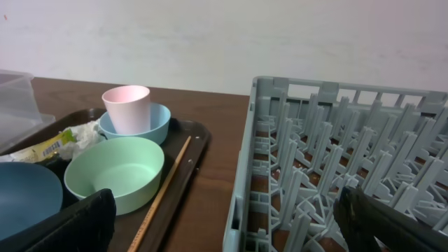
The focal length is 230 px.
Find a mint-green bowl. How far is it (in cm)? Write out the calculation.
Pixel: (119, 165)
Edge pixels: (79, 155), (158, 187)
Apparent span = √((158 - 79)² + (187 - 155)²) = 85 px
Physical span ≈ 11.6 cm
Depth = focal length × physical span / apparent span = 230 × 11.6 / 85 = 31.4 cm
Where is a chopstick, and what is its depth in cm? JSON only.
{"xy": [137, 237], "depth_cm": 24.9}
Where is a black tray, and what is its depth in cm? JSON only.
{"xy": [184, 129], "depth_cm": 44.9}
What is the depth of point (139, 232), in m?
0.25
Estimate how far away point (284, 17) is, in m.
0.51
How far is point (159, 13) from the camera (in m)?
0.55
